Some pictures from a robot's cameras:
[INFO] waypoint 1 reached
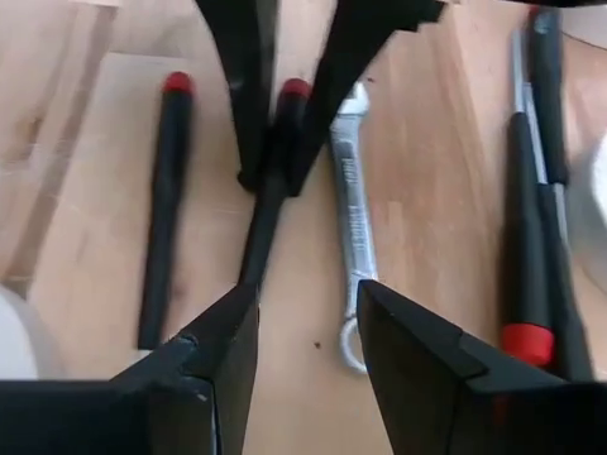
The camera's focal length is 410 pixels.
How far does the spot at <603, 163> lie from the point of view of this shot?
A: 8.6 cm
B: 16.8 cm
B: 16.8 cm
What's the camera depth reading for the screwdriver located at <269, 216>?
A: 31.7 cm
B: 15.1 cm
B: 15.1 cm
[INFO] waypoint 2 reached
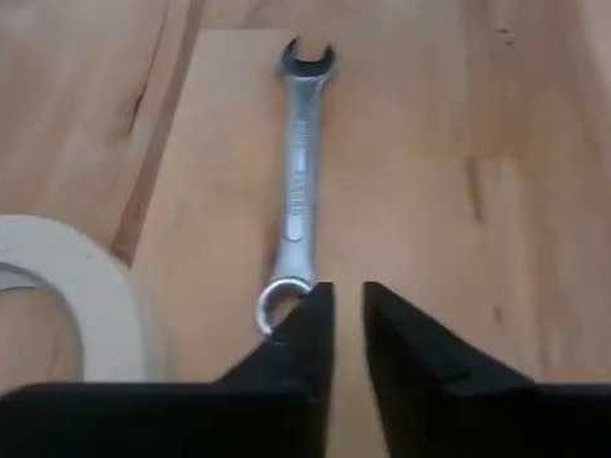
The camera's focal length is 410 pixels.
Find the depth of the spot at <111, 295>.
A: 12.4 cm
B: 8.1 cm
A: 12.4 cm
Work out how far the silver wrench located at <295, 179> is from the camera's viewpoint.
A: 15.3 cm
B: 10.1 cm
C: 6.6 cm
A: 15.3 cm
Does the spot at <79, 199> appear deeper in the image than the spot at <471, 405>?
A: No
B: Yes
B: Yes
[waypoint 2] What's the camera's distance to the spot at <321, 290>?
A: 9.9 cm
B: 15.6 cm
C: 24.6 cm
A: 9.9 cm
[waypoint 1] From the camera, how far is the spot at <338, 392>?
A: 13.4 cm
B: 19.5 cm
A: 13.4 cm
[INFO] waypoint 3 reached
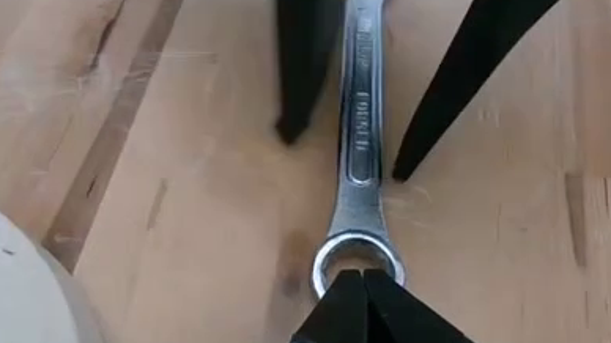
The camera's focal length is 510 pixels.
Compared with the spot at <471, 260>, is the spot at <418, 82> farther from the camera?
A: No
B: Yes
B: Yes
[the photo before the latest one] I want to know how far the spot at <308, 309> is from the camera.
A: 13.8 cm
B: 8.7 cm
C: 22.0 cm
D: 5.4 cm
B: 8.7 cm
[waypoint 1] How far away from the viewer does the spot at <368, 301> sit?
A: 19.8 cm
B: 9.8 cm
B: 9.8 cm
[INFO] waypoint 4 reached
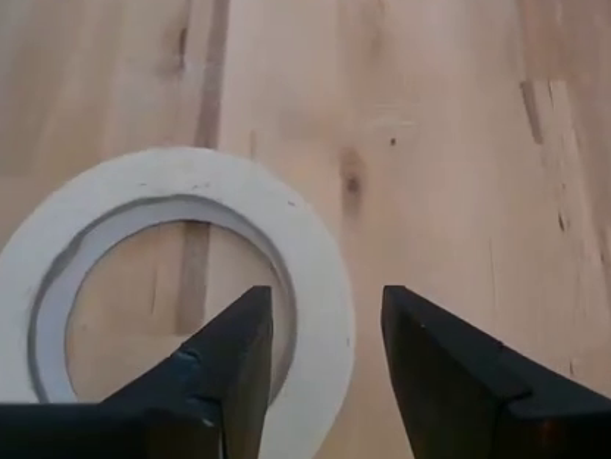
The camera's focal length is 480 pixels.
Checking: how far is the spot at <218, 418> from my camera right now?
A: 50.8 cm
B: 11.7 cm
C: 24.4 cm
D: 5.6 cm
D: 5.6 cm
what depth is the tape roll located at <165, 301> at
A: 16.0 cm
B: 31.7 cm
A: 16.0 cm
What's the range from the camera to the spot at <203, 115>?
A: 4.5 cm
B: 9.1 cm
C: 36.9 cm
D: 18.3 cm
D: 18.3 cm
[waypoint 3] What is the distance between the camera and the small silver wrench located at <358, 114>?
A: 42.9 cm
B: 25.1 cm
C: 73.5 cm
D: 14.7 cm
D: 14.7 cm
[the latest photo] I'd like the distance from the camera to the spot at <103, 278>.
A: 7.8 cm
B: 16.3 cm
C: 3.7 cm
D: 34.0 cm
B: 16.3 cm
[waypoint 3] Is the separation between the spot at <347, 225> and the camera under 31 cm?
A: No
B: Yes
B: Yes
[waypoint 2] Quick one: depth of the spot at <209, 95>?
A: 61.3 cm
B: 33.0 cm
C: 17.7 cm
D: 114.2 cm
C: 17.7 cm
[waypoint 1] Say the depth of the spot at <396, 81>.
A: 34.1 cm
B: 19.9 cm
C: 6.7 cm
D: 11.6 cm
B: 19.9 cm
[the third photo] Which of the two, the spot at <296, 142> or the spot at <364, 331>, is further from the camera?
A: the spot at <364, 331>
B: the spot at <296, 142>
B: the spot at <296, 142>
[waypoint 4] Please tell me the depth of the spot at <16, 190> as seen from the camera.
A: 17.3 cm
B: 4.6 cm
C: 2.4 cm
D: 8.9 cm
A: 17.3 cm
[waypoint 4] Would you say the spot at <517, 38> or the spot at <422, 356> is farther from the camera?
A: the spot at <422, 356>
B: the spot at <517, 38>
B: the spot at <517, 38>
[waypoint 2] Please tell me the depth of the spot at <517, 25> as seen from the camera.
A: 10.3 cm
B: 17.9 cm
B: 17.9 cm
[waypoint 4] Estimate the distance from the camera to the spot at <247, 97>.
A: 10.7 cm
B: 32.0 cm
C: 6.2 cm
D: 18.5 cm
D: 18.5 cm
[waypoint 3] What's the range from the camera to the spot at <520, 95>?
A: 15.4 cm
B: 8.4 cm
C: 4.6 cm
A: 15.4 cm
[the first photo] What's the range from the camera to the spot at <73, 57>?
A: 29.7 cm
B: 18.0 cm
B: 18.0 cm
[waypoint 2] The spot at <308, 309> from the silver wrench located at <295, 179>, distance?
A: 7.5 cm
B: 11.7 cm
A: 7.5 cm
